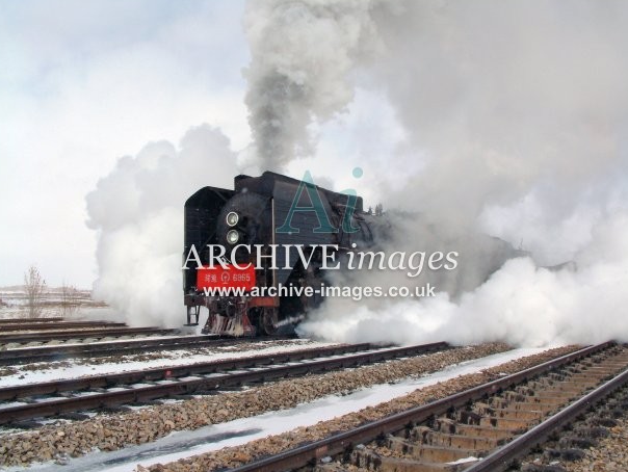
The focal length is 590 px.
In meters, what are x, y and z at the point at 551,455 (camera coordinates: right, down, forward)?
(1.90, 1.76, 4.72)

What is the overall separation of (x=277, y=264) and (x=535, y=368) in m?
6.47

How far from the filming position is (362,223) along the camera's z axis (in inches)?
637

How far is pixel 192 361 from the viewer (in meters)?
10.6

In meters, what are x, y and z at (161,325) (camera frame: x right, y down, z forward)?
(-5.31, 3.14, 20.73)

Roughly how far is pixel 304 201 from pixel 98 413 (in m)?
8.68

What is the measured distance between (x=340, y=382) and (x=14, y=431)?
4.21 m

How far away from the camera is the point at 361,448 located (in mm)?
4770

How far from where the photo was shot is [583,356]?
11.0m

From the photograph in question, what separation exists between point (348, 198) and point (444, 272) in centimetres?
401

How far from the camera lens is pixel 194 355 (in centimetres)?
1146

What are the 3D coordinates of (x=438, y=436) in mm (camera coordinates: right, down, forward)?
(1092, 1759, 5206)

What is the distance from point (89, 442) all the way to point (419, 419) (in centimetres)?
303

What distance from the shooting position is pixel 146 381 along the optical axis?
821 centimetres

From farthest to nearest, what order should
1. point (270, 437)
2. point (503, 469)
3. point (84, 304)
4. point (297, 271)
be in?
point (84, 304), point (297, 271), point (270, 437), point (503, 469)

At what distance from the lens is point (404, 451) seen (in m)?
4.90

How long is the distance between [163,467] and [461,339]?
10.6 meters

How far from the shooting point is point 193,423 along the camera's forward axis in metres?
6.03

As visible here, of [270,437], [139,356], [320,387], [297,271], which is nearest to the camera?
[270,437]

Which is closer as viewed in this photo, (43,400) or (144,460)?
(144,460)

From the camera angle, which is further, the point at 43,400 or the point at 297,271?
the point at 297,271

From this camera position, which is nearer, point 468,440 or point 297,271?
point 468,440

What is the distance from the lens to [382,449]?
16.0ft
